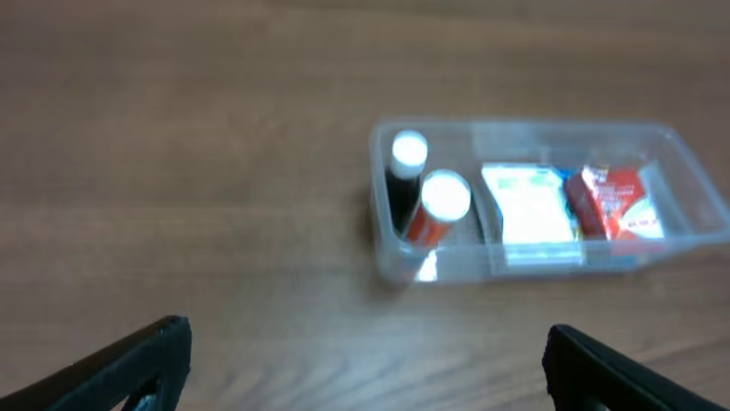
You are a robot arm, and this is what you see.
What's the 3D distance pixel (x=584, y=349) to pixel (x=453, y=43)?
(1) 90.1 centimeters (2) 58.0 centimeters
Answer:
(2) 58.0 centimeters
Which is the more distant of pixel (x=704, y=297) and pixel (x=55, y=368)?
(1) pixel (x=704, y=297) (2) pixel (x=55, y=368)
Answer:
(1) pixel (x=704, y=297)
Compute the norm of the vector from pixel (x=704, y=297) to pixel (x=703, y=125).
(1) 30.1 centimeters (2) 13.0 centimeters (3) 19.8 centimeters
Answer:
(1) 30.1 centimeters
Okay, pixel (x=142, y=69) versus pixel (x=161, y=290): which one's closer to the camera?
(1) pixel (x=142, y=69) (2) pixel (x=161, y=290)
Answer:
(2) pixel (x=161, y=290)
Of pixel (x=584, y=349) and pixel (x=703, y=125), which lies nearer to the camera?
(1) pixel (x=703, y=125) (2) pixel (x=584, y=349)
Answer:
(2) pixel (x=584, y=349)
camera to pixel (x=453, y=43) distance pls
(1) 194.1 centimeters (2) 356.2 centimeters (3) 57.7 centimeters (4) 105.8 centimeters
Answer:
(3) 57.7 centimeters
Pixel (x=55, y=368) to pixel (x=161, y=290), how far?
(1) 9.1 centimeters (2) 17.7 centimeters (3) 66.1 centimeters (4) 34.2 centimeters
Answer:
(1) 9.1 centimeters
